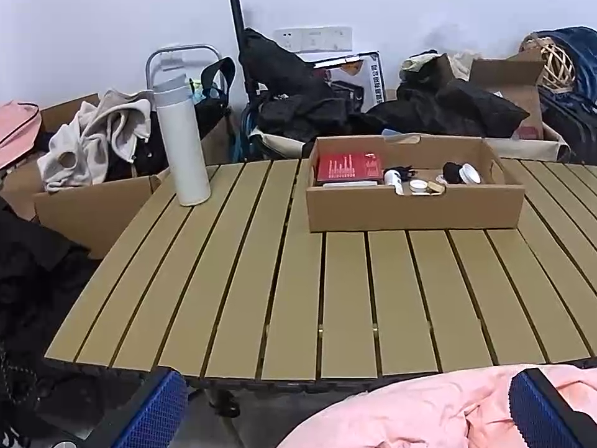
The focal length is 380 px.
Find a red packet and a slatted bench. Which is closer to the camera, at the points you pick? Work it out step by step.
Red packet: pixel (351, 167), depth: about 62.7 cm
Slatted bench: pixel (412, 299), depth: about 43.2 cm
Depths: 43.2 < 62.7
Closer to the camera: slatted bench
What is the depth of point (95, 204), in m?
0.746
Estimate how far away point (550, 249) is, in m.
0.503
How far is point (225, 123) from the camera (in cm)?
105.7
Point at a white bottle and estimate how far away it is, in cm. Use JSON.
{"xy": [180, 138], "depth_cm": 56.0}
